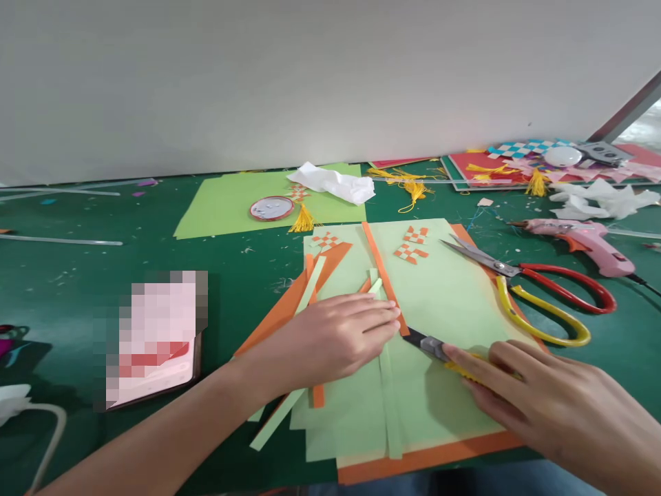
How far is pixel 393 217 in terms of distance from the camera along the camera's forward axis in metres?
0.34

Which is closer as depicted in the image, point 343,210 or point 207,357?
point 207,357

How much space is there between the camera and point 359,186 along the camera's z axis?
374mm

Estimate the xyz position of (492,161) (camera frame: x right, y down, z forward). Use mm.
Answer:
(318, -226, 374)

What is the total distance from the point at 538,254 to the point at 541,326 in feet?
0.41

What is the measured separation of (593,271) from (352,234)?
319mm

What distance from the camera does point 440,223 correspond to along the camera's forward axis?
310mm

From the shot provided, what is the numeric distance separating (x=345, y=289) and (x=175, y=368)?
18.9 centimetres

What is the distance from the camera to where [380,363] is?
0.20m

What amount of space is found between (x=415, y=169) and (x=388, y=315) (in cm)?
39.7

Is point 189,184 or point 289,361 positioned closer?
point 289,361

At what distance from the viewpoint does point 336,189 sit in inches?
15.20

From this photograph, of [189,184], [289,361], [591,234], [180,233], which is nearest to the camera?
[289,361]

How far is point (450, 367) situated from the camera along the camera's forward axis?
0.18 metres

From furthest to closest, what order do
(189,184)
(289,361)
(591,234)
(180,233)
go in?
1. (189,184)
2. (180,233)
3. (591,234)
4. (289,361)

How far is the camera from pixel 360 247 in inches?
11.93

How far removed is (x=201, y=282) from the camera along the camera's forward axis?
0.934 ft

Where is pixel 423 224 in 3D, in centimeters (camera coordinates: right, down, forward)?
(14.6, -4.8, 31.3)

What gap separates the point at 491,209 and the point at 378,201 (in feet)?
0.63

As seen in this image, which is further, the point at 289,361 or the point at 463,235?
the point at 463,235

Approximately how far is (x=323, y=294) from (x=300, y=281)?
37 mm

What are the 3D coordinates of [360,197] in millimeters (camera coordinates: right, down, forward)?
(52, -115, 362)

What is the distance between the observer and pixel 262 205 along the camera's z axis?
0.40m
